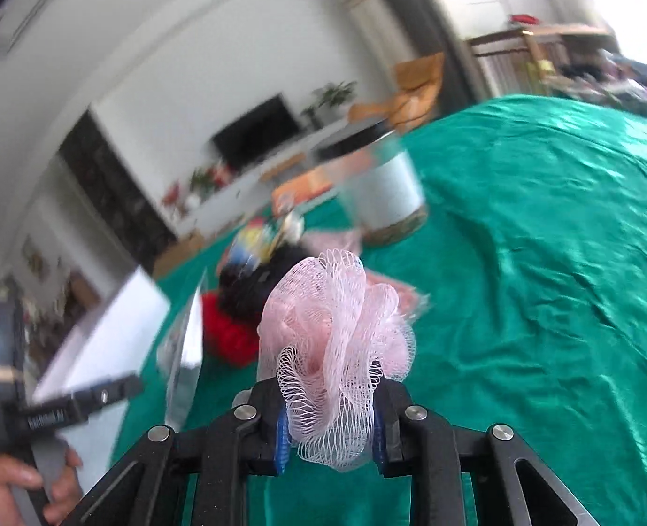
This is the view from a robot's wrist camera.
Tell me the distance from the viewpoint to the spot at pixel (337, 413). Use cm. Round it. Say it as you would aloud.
Ten centimetres
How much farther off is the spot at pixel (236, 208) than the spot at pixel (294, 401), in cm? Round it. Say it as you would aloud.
Two hundred eighty centimetres
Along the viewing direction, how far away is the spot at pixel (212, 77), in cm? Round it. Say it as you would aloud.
Two hundred forty-two centimetres
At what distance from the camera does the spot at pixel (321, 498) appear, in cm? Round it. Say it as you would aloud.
Twelve centimetres
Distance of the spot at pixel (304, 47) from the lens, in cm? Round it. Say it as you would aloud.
Two hundred thirty-two centimetres
